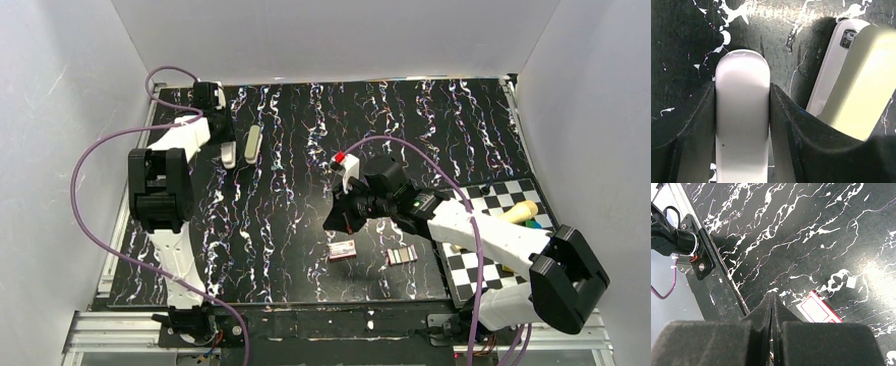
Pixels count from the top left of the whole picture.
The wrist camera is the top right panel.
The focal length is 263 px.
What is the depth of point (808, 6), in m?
0.182
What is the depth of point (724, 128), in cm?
13.3
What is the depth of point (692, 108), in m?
0.102
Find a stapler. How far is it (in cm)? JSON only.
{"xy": [862, 84], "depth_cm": 14.5}
